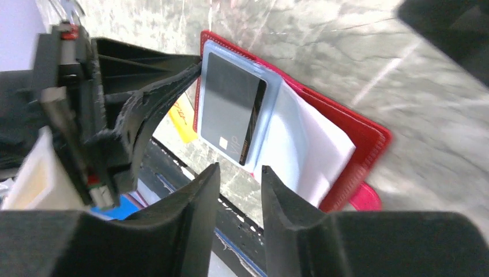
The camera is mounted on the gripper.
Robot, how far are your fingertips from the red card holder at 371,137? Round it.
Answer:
about 0.08m
